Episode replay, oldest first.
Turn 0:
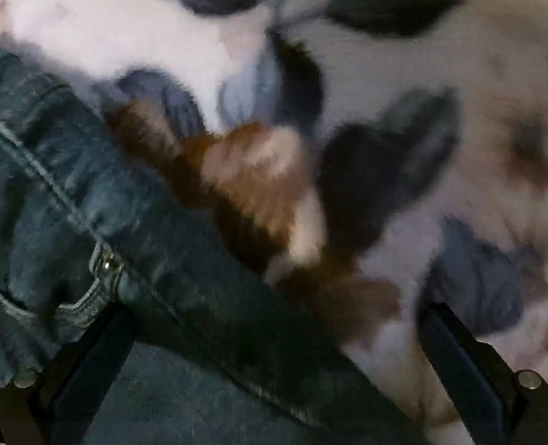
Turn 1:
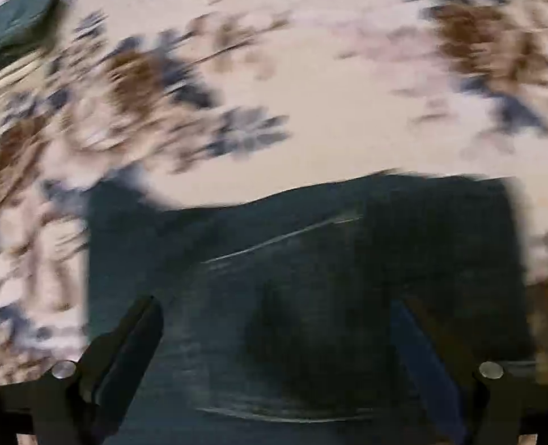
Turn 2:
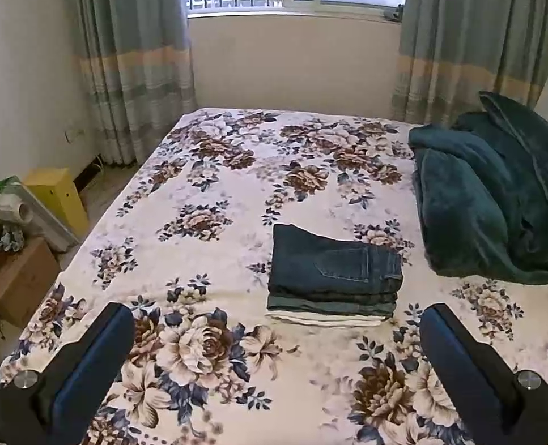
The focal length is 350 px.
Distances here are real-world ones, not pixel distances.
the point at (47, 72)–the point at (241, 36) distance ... 112.1cm
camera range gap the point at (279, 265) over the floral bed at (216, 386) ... 13.6cm
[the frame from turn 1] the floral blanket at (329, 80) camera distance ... 29.7cm
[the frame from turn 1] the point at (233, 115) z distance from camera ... 30.6cm
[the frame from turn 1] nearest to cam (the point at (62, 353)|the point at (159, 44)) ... the point at (62, 353)
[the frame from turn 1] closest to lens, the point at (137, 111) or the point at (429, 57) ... the point at (429, 57)
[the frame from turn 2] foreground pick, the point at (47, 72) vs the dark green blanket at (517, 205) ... the dark green blanket at (517, 205)
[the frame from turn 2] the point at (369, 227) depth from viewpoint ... 101.9cm
